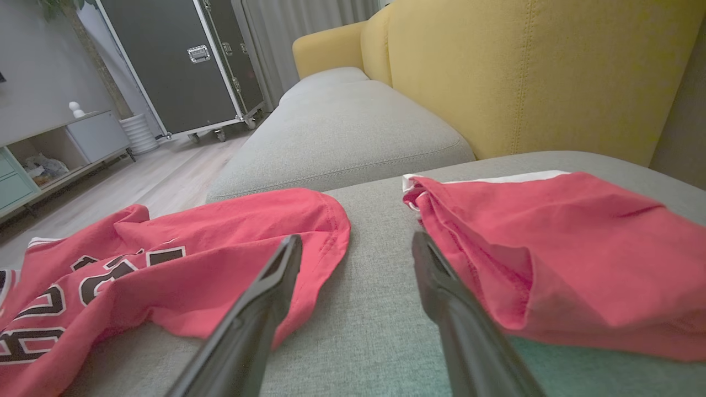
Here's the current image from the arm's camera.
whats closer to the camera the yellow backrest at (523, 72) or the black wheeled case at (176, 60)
the yellow backrest
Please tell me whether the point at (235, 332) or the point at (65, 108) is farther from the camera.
the point at (65, 108)
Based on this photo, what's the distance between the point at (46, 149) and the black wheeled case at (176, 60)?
1.18 m
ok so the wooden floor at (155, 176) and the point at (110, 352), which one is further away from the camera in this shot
the wooden floor at (155, 176)
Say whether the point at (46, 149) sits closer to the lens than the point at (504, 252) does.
nope
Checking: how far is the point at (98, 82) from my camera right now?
2.54 m
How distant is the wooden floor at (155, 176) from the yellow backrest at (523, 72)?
2.24 m
